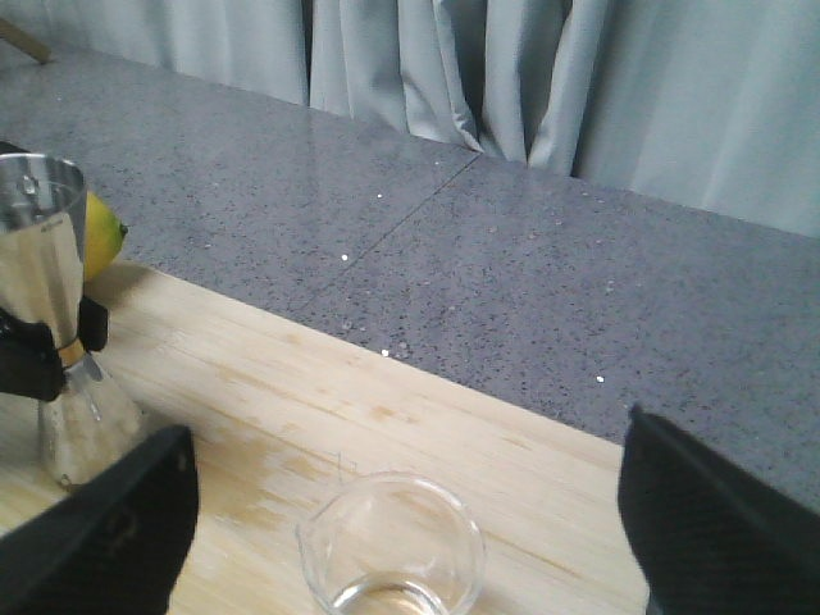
Question: lateral delta fingertips to the lemon
Tell me briefly.
Answer: Should be 6.2 inches to the left.

Question: Going 16 inches along the direction the fingers point: short of the lemon still?
Answer: No.

